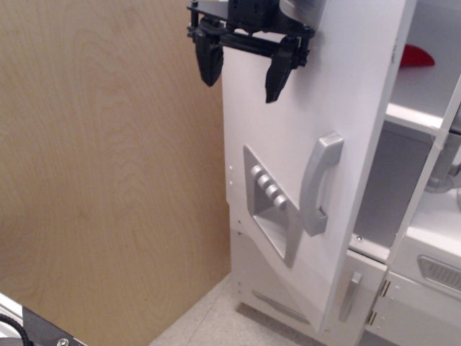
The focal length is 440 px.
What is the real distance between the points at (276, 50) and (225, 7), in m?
0.054
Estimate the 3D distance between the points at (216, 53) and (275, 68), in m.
0.059
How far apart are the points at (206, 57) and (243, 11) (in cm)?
5.3
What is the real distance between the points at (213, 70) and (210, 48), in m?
0.027
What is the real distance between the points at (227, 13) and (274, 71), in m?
0.058
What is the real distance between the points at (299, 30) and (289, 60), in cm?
2.3
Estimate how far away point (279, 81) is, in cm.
35.2
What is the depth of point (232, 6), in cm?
32.6
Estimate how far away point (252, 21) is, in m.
0.328
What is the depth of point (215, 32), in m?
0.356
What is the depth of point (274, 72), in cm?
34.8
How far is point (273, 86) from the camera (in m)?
0.359
